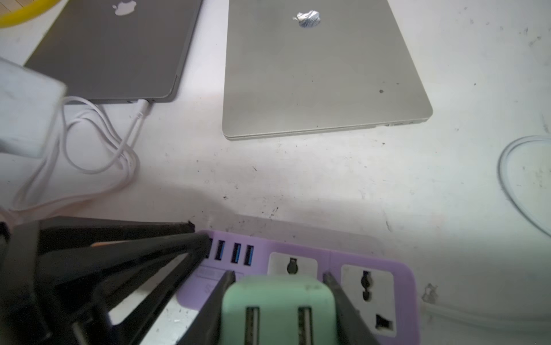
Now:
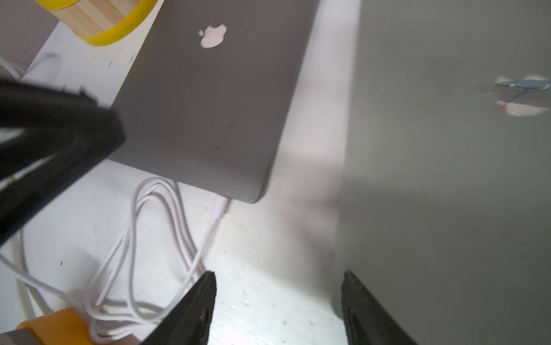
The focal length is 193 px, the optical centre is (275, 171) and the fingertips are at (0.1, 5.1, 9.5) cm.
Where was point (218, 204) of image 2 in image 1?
[139, 104]
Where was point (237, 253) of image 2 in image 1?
[159, 135]
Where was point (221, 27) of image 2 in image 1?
[131, 2]
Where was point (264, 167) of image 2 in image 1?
[174, 75]
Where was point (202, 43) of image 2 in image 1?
[116, 12]
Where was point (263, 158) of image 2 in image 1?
[172, 68]
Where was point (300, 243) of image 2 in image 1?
[204, 114]
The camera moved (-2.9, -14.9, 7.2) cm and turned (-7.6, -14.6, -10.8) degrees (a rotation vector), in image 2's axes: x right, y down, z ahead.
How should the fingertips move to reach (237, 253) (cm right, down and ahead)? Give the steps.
Match in image 1: (159, 135)
Lens distortion: small
Corrected for the turn = (159, 135) rotated by (7.6, 14.6, 10.8) degrees = (225, 97)
Parallax in y = 97 - 253 = -156 px
Pixels from centre = 97 - 171 = -74 px
Depth = (focal length * move down - pixels from centre * move ahead) / parallax = (193 * (-14.9) - (-74) * 7.2) / (-156) = (-2875.7 - (-532.8)) / (-156) = -2342.9 / (-156) = 15.0 cm
Right of the camera: about -3.0 cm
Down from the camera: about 6.0 cm
Offset = (right, down, depth) - fingertips = (-3.0, 6.0, 15.0) - (0.1, 5.1, 9.5) = (-3.1, 0.9, 5.5) cm
Would the fingertips close on that exact spot? no
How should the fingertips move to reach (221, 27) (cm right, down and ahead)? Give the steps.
Match in image 1: (131, 2)
Lens distortion: small, but non-square pixels can throw off triangulation
Depth by eye: about 21.6 cm
Right of the camera: about -6.1 cm
Down from the camera: about -15.0 cm
Offset = (right, down, depth) - fingertips = (-6.1, -15.0, 21.6) - (0.1, 5.1, 9.5) = (-6.2, -20.1, 12.1) cm
Would the fingertips close on that exact spot? no
